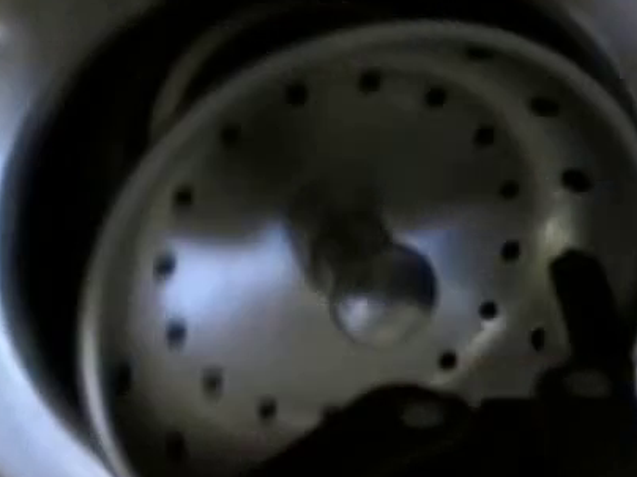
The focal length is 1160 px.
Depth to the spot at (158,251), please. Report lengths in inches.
It's about 6.0 in away.
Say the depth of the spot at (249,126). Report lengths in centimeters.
Its depth is about 14.5 cm.
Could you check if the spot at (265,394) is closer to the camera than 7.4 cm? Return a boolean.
false
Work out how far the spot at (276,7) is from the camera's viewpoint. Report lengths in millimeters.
About 139 mm.
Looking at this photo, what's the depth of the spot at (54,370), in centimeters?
It's roughly 15.9 cm from the lens.
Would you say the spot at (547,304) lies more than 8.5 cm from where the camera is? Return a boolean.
true
